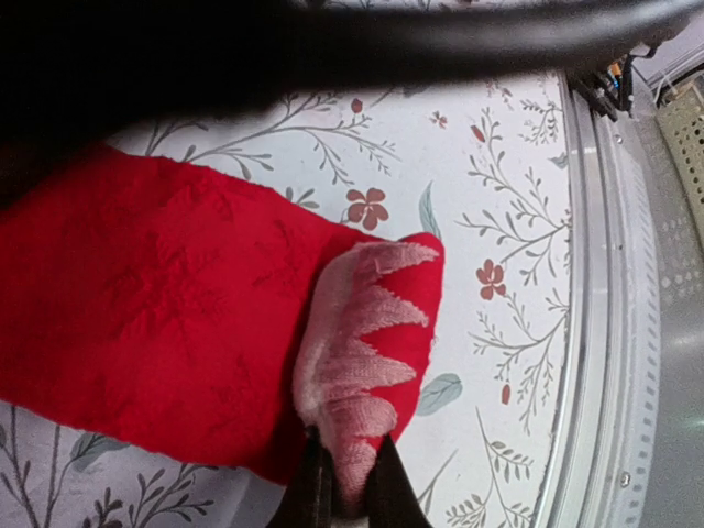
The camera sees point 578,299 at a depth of 7.0 inches.
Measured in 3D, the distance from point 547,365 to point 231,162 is 6.3 inches.
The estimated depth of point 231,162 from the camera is 4.8 inches.
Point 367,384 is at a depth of 3.3 inches.
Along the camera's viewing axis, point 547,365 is 6.0 inches out.
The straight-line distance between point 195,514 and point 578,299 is 7.8 inches.
